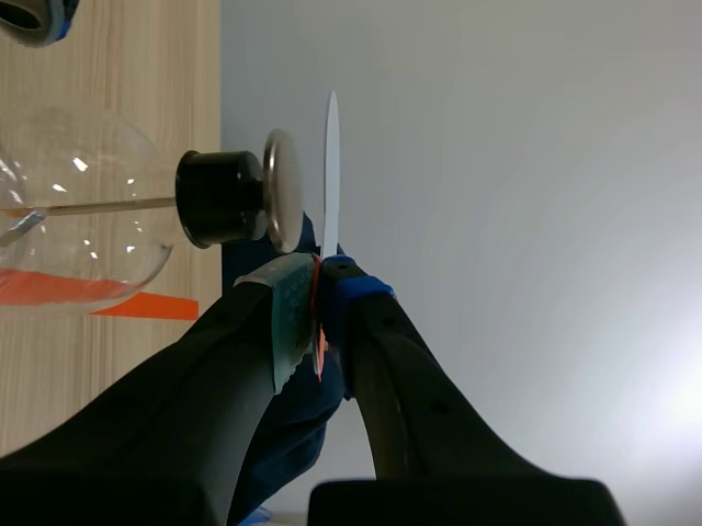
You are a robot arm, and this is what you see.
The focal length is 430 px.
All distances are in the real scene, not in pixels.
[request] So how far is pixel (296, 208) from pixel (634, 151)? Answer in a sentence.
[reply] I'd say 40.1 inches.
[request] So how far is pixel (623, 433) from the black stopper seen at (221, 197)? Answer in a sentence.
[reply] I'd say 70.6 inches.
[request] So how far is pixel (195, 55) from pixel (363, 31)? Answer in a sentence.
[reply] I'd say 18.8 inches.
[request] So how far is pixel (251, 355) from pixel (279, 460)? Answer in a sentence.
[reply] I'd say 22.1 inches.
